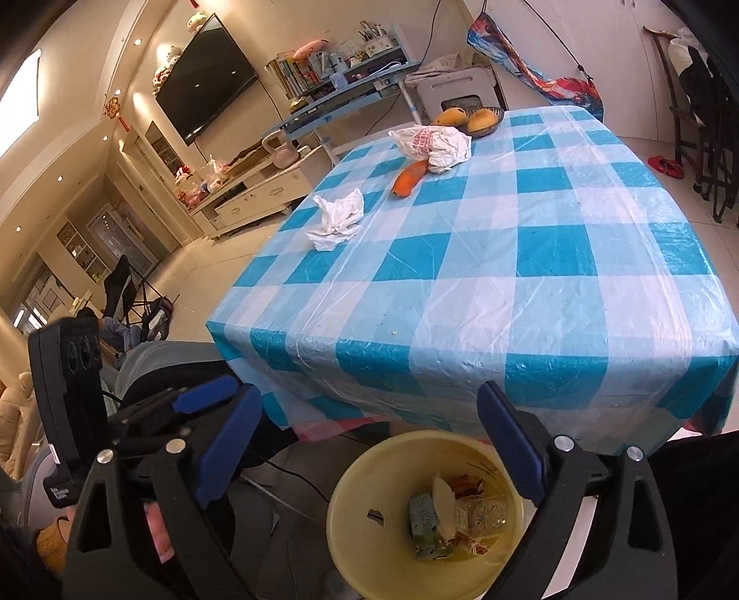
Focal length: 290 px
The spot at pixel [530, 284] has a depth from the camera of 14.9 cm.
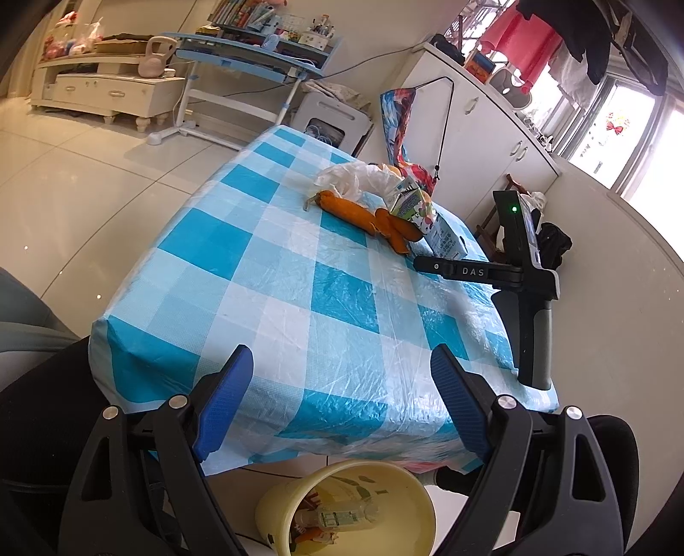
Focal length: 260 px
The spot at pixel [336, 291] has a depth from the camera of 19.8 cm.
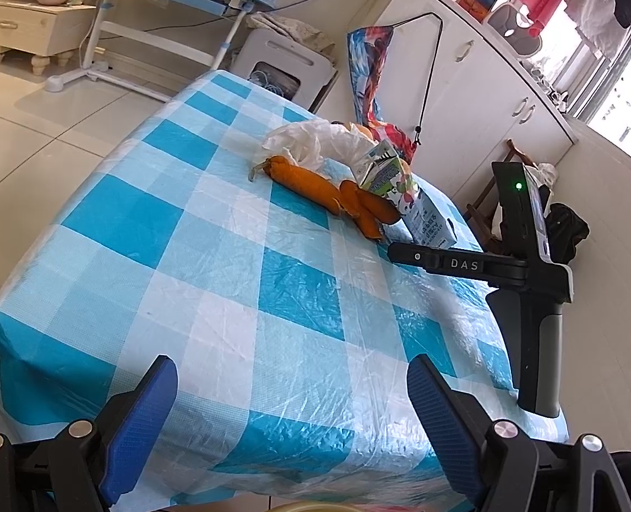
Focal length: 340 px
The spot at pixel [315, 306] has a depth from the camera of 19.8 cm.
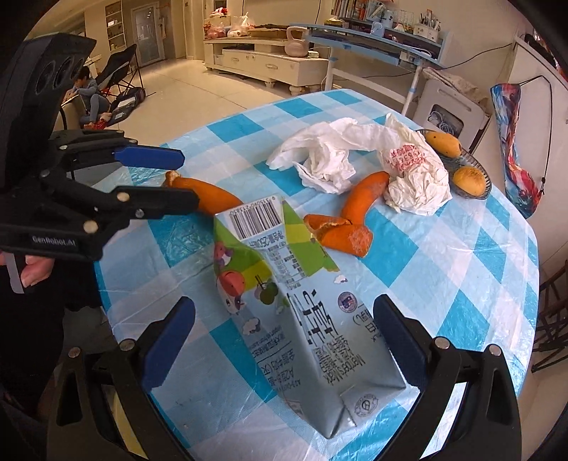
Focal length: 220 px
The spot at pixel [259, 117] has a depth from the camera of 26.4 cm.
